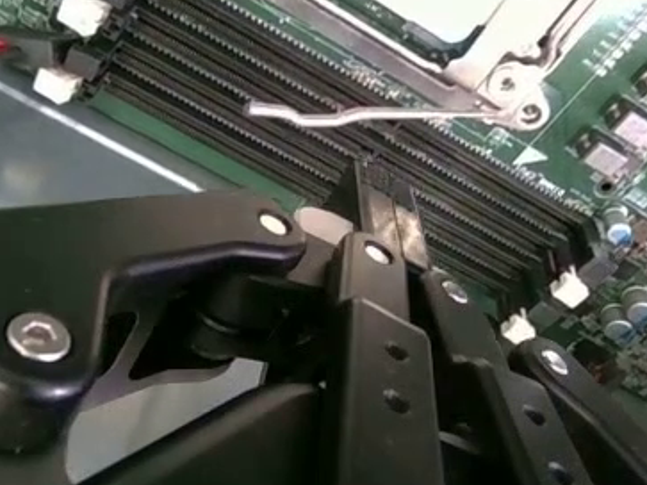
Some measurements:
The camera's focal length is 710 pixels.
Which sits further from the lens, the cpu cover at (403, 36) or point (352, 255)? The cpu cover at (403, 36)
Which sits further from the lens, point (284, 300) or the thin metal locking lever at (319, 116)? The thin metal locking lever at (319, 116)
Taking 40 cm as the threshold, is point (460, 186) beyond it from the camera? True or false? False
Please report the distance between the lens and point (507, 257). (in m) 0.207 m
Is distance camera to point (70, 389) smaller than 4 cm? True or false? False
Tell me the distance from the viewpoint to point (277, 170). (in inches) 7.8 in
